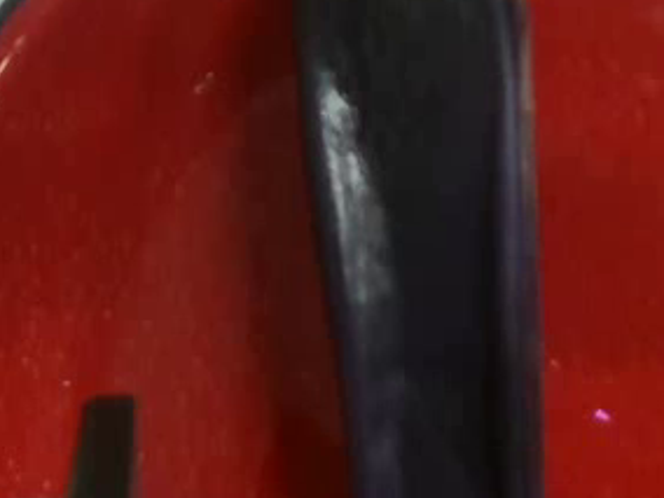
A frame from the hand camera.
How far away does the eggplant near [419, 209] sit from the point where this was shot, in metres?
0.217 meters
Depth of the point at [61, 426] from the viewer, in metres?
0.246 meters
Work out how far the point at [356, 1] is from the camera's viewpoint. Answer in metres.
0.220 meters
What's the depth to the red plate near [68, 305], in metres?
0.246 meters
depth from camera for the point at [68, 87]
Answer in metres.
0.238 meters
Tell me the distance between the camera and the point at [328, 206]. Answer in metres.
0.219 meters
Distance of the point at [8, 43] from the lens, in metres?
0.228 meters
How far from the camera would you say the point at [377, 361] is, in metres?
0.217 meters
